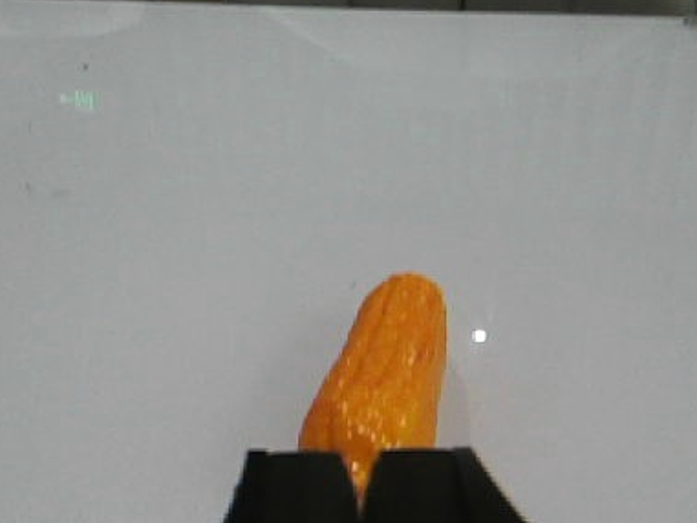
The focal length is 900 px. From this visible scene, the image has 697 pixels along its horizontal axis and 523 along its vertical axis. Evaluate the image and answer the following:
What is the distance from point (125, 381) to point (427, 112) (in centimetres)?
33.6

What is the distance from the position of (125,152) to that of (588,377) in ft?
1.101

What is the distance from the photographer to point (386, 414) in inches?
12.06

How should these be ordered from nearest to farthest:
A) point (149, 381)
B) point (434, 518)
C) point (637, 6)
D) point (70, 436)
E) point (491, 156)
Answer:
point (434, 518)
point (70, 436)
point (149, 381)
point (491, 156)
point (637, 6)

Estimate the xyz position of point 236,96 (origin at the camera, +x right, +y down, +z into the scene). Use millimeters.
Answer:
(-82, -122, 667)

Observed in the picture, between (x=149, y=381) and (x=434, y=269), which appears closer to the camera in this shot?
(x=149, y=381)

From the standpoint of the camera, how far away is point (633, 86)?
686 mm

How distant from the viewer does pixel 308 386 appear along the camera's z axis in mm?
386

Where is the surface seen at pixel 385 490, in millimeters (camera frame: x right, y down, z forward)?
(4, 27, 104)

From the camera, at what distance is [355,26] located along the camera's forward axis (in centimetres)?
80.5

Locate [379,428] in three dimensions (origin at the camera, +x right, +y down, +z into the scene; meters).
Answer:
(0.010, 0.056, 0.302)

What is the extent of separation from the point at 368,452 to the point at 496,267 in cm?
19.3

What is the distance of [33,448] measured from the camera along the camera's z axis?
35.3 centimetres

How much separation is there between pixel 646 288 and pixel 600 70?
31.5cm

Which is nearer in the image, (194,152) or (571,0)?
(194,152)

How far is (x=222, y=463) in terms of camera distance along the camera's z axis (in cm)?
34.6

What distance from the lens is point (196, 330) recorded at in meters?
0.419

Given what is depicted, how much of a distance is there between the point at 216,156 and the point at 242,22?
0.909ft

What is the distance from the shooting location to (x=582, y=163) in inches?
22.60

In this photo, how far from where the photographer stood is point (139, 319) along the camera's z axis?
426 mm

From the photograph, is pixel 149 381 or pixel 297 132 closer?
pixel 149 381

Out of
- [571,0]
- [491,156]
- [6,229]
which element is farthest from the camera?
[571,0]

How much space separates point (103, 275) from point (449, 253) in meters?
0.180
